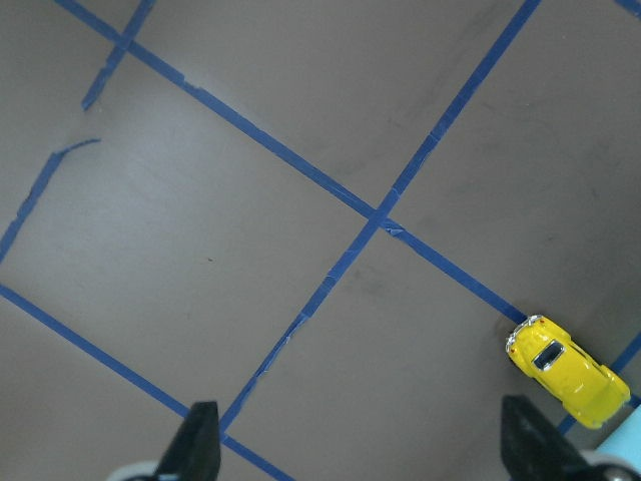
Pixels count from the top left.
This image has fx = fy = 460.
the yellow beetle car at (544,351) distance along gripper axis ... 8 inches
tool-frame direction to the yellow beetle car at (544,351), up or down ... down
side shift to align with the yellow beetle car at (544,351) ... 6 inches to the right
